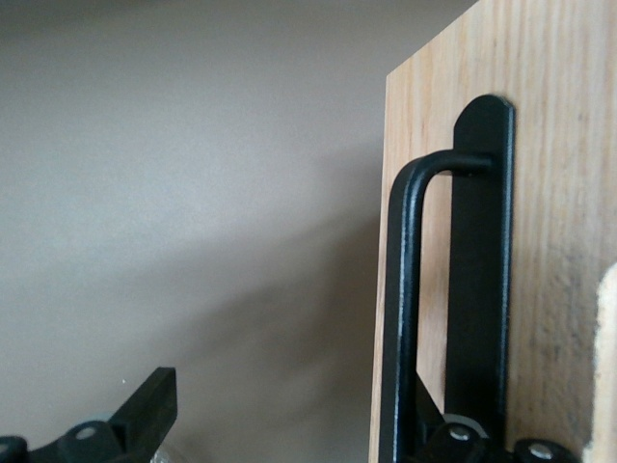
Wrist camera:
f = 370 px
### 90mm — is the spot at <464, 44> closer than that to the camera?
no

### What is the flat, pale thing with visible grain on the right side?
It is a wooden board or door panel.

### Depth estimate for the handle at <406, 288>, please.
approx. 112mm

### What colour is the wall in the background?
The wall is grey.

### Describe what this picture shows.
A black pull handle is mounted on a light wooden board in front of a plain wall, with dark gripper parts along the bottom edge.

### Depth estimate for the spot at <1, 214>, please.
approx. 301mm

